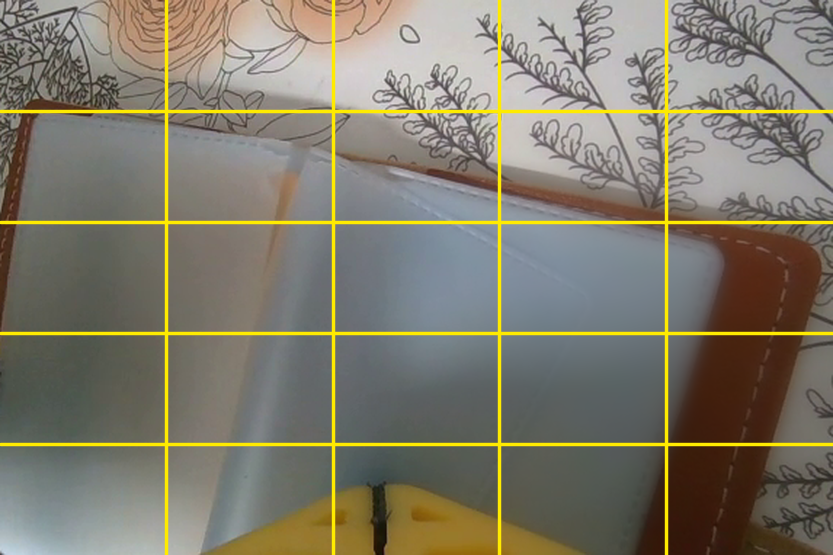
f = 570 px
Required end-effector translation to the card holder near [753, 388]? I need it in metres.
0.052 m to the right / 0.027 m up / 0.005 m back.
